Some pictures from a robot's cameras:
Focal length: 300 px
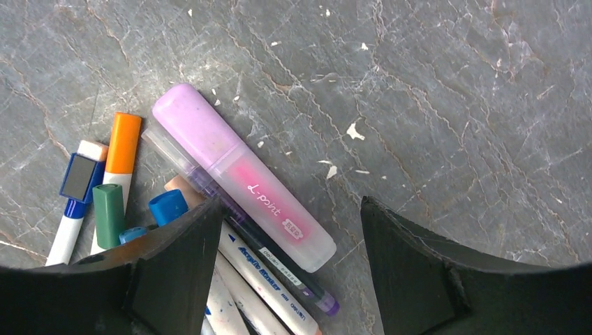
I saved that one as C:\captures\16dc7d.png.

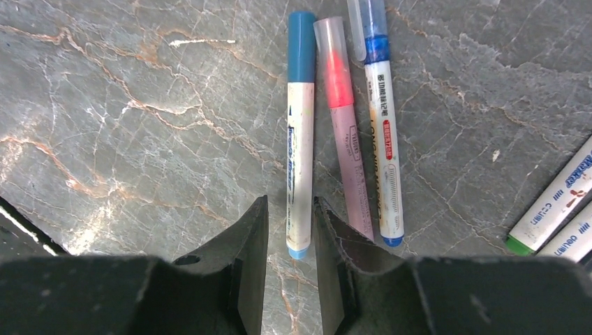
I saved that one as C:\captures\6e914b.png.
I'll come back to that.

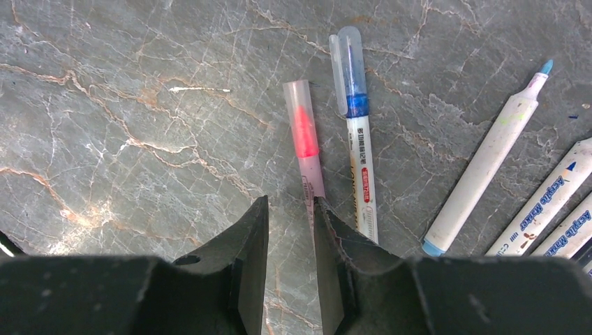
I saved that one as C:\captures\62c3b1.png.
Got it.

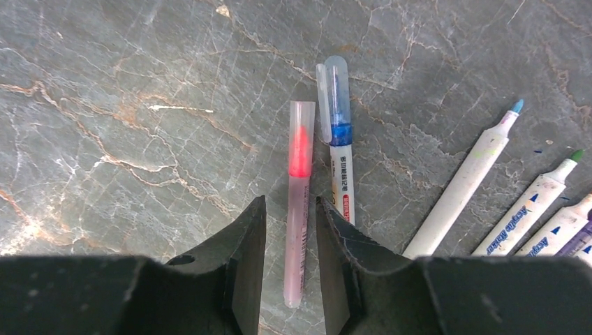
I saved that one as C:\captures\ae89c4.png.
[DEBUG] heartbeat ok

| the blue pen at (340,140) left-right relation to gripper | right |
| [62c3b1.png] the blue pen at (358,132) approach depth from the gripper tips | 2.7 centimeters |
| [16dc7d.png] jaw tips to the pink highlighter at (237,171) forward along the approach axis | 1.1 centimeters |
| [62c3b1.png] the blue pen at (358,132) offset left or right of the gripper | 3.3 centimeters to the right |
